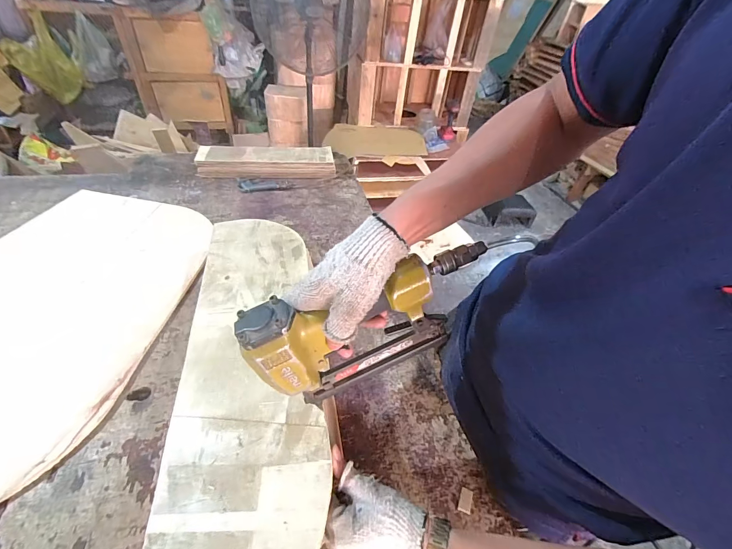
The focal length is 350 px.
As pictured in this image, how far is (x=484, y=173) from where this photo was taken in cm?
35.2

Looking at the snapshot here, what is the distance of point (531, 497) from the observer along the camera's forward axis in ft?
1.314

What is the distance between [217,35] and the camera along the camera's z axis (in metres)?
2.092

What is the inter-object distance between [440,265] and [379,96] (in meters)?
2.382

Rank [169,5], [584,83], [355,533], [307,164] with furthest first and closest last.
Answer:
[169,5] → [307,164] → [355,533] → [584,83]

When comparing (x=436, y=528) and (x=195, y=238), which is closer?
(x=436, y=528)

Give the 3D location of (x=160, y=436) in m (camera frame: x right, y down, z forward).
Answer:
(-0.297, 0.234, 0.508)

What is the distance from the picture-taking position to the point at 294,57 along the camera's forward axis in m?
2.192

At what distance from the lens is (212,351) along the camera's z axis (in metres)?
0.526

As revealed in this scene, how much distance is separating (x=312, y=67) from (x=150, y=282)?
196.4cm

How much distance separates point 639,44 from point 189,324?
70.6cm

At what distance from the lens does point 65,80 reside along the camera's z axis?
2.022 m

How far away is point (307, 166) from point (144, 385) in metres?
0.694

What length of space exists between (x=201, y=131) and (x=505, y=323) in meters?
2.067

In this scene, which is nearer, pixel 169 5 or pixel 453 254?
pixel 453 254

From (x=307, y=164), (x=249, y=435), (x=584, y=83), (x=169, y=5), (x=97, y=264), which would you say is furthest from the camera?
(x=169, y=5)

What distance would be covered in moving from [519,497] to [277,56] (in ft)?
8.140

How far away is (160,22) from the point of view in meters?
2.065

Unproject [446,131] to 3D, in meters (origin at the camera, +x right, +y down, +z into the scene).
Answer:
(0.493, -0.878, 2.146)

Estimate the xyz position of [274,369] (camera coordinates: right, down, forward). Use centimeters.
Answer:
(-9.1, 9.5, 35.2)

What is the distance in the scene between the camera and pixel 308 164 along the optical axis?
1.014 metres

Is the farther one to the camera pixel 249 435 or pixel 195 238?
pixel 195 238

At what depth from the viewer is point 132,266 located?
2.533 feet
